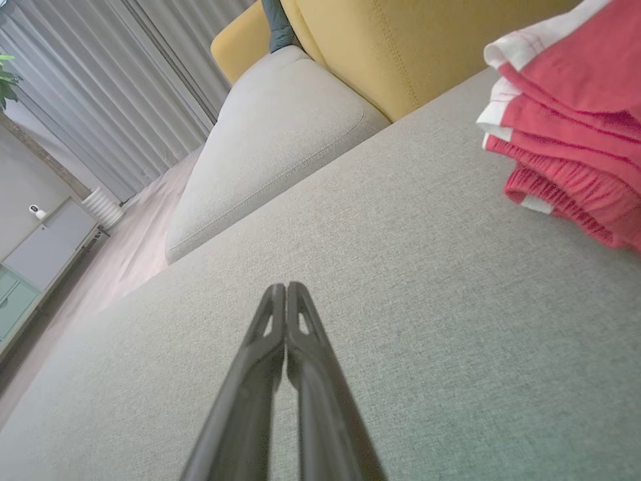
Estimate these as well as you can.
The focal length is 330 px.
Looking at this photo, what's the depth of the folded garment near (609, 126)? 15.1 cm.
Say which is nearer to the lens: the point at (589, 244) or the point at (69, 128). The point at (589, 244).
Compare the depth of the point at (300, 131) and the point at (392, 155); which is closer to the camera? The point at (392, 155).
